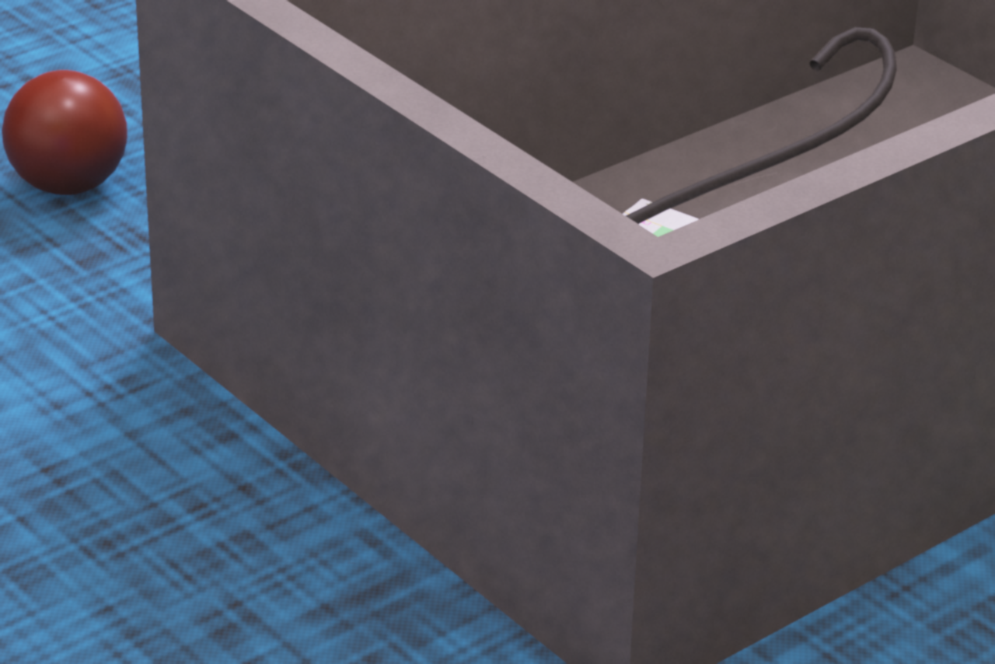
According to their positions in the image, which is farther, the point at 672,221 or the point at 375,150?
the point at 672,221

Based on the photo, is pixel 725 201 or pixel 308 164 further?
pixel 725 201

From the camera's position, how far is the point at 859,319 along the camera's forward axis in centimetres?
65.2

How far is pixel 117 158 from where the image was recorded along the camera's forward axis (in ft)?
2.762

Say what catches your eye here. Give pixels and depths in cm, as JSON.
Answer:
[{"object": "ball", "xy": [64, 132], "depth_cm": 82.7}]

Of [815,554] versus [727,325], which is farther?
[815,554]

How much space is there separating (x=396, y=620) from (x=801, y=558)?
99 mm

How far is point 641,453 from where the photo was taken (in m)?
0.623

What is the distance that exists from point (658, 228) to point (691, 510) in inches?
6.28

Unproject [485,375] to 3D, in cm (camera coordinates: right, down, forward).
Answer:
(-0.3, 1.0, 66.3)

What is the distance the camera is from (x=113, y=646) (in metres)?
0.680

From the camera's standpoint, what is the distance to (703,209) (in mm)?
846

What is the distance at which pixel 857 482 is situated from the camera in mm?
683

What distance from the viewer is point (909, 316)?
26.18 inches

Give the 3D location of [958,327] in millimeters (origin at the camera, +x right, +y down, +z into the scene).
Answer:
(110, -1, 680)

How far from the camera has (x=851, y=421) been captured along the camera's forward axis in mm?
669

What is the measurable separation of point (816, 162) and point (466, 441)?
0.232m

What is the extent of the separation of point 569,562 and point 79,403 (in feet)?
0.548
